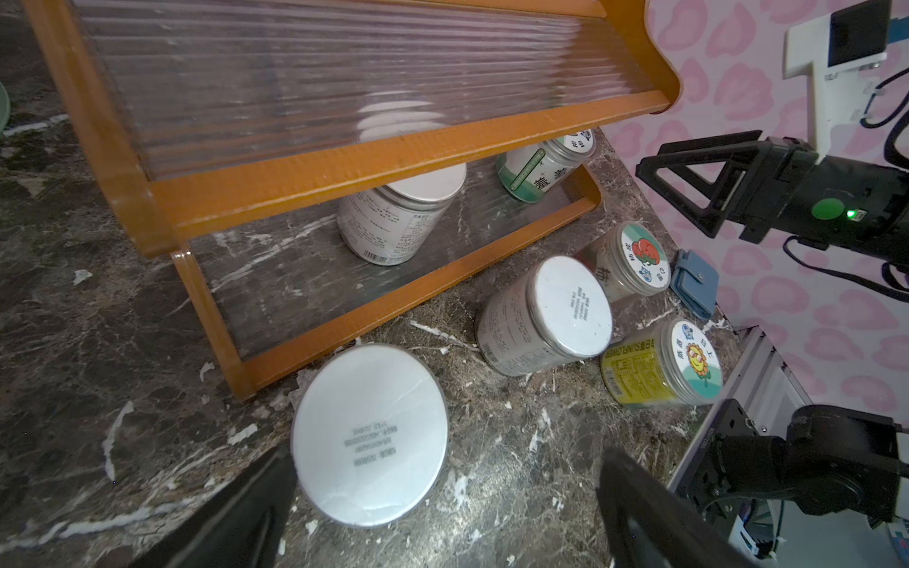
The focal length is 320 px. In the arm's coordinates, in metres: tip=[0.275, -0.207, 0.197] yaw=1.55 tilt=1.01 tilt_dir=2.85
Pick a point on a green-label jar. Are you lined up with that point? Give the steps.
Green-label jar: pixel (531, 168)
Where the gripper would land if it went straight down: (379, 463)
Error right in the picture ~ 0.162 m
Error up in the picture ~ 0.290 m
Picture right, in the arm's axes = (cos(yaw), sin(yaw)) = (cos(1.55), sin(1.55)) = (0.021, 1.000)
Picture up, in the arm's axes = (-sin(yaw), cos(yaw)) = (-1.000, 0.021)
Move = error right * picture right + error up * picture up = 0.162 * (0.021, 1.000) + 0.290 * (-1.000, 0.021) = (-0.287, 0.168) m
Goal = tip + move = (0.275, -0.207) + (-0.287, 0.168) = (-0.012, -0.039) m
Distance to move = sqrt((-0.287)**2 + 0.168**2) = 0.333 m
Lined up (within 0.02 m)? 0.333 >= 0.02, so no
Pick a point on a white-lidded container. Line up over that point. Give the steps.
White-lidded container: pixel (370, 421)
Where the gripper would land if it went straight down: (379, 463)
Error right in the picture ~ -0.006 m
Error up in the picture ~ 0.018 m
Picture right, in the arm's axes = (cos(yaw), sin(yaw)) = (cos(1.55), sin(1.55)) = (0.021, 1.000)
Picture up, in the arm's axes = (-sin(yaw), cos(yaw)) = (-1.000, 0.021)
Move = error right * picture right + error up * picture up = -0.006 * (0.021, 1.000) + 0.018 * (-1.000, 0.021) = (-0.018, -0.006) m
Goal = tip + move = (0.275, -0.207) + (-0.018, -0.006) = (0.257, -0.213) m
Distance to move = sqrt((-0.018)**2 + (-0.006)**2) = 0.019 m
Lined up to begin with (within 0.02 m)? 0.019 < 0.02, so yes
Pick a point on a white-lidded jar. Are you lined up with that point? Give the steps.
White-lidded jar: pixel (544, 324)
Where the gripper would land if it went straight down: (379, 463)
Error right in the picture ~ 0.122 m
Error up in the picture ~ 0.090 m
Picture right, in the arm's axes = (cos(yaw), sin(yaw)) = (cos(1.55), sin(1.55)) = (0.021, 1.000)
Picture up, in the arm's axes = (-sin(yaw), cos(yaw)) = (-1.000, 0.021)
Move = error right * picture right + error up * picture up = 0.122 * (0.021, 1.000) + 0.090 * (-1.000, 0.021) = (-0.087, 0.124) m
Goal = tip + move = (0.275, -0.207) + (-0.087, 0.124) = (0.188, -0.083) m
Distance to move = sqrt((-0.087)**2 + 0.124**2) = 0.151 m
Lined up (within 0.02 m)? 0.151 >= 0.02, so no
